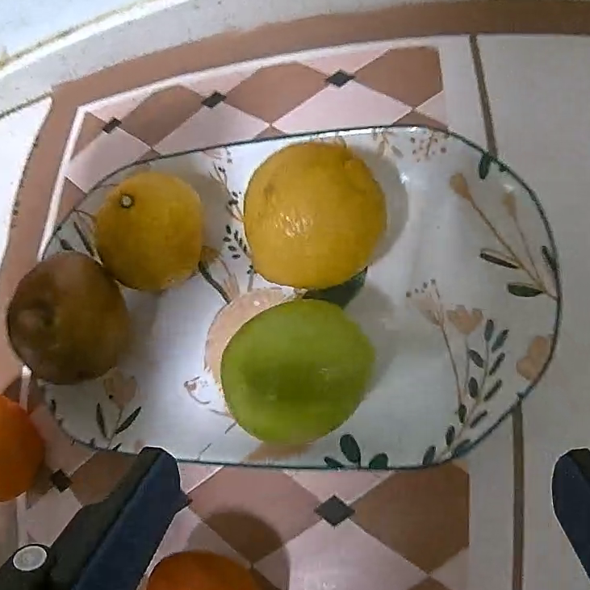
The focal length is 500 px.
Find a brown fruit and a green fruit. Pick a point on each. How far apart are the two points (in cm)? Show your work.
Brown fruit: at (68, 317), depth ≈ 19.7 cm
Green fruit: at (297, 371), depth ≈ 17.9 cm
Offset in the image plane ≈ 11.1 cm
Depth offset = 19.7 - 17.9 = 1.8 cm
Straight-line distance = √(offset in the image plane² + depth offset²) = √(11.1² + 1.8²) = 11.2 cm
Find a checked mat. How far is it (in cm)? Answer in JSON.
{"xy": [391, 542], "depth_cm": 21.1}
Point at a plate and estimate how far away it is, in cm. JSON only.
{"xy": [517, 219], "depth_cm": 21.5}
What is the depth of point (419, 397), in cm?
21.6
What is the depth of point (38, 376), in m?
0.203
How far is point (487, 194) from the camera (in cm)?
22.3
